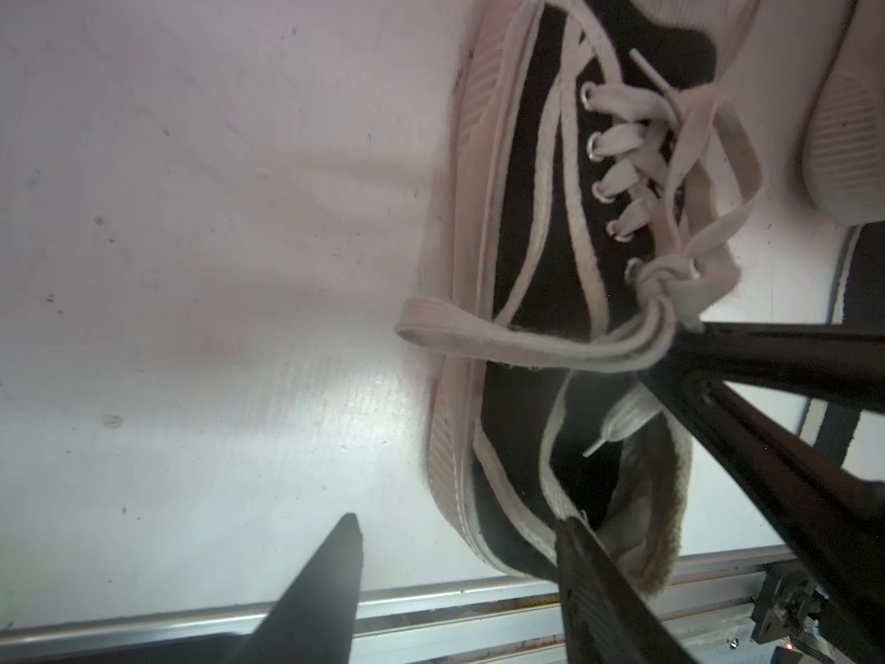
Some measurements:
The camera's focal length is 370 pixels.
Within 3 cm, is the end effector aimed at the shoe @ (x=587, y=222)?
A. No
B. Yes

A.

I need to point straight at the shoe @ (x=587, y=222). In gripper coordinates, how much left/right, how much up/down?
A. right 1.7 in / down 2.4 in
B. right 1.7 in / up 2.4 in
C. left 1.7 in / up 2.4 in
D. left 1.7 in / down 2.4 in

B.

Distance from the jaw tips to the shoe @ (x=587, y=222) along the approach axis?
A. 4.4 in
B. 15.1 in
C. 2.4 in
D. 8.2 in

C.

